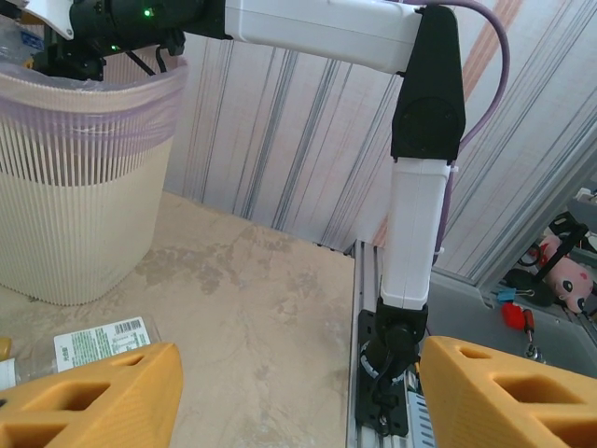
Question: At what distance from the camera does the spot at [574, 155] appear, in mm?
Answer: From the viewpoint of this photo, the spot at [574, 155] is 647mm away.

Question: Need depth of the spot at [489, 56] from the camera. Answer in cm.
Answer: Looking through the camera, the spot at [489, 56] is about 59.2cm away.

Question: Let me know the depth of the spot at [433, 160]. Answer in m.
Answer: The spot at [433, 160] appears at a camera distance of 0.355m.

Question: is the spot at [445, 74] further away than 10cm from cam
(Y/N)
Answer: Y

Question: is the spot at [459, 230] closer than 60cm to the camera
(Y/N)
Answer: N

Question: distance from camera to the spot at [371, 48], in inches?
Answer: Measured from the camera, the spot at [371, 48] is 13.2in away.

